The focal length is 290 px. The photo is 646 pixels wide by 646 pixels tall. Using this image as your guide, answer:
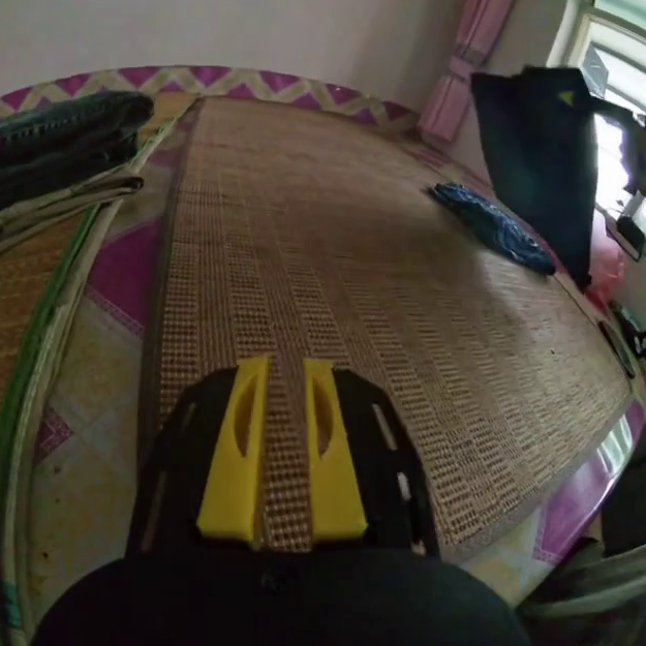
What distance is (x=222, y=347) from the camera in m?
0.257

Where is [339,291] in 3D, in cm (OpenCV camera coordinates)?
(2.1, -3.8, 36.4)

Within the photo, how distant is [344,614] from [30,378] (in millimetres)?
282

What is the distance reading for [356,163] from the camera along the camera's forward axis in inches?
33.38

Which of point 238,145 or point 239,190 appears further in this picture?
point 238,145

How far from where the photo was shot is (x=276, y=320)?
0.299 m

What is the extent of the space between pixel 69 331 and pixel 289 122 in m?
1.258

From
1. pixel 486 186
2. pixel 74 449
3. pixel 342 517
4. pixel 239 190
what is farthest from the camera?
pixel 486 186

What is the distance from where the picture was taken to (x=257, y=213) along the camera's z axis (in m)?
0.445

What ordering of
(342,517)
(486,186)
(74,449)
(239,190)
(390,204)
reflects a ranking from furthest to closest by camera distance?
(486,186), (390,204), (239,190), (74,449), (342,517)

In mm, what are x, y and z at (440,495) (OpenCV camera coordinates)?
(107, 147, 220)

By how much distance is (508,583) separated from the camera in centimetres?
17.5

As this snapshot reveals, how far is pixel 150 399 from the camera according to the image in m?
0.206

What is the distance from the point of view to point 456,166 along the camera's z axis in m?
1.604

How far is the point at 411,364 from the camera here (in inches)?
12.48

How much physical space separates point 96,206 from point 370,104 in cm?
212.5

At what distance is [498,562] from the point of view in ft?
0.620

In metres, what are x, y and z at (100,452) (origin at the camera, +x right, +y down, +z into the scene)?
(-0.170, 0.096, 0.170)

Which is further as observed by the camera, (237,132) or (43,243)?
(237,132)

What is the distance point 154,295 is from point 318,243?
0.243m

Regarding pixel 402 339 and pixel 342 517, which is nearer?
pixel 342 517

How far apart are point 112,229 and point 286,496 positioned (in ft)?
1.358

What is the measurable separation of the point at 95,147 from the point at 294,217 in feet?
1.058
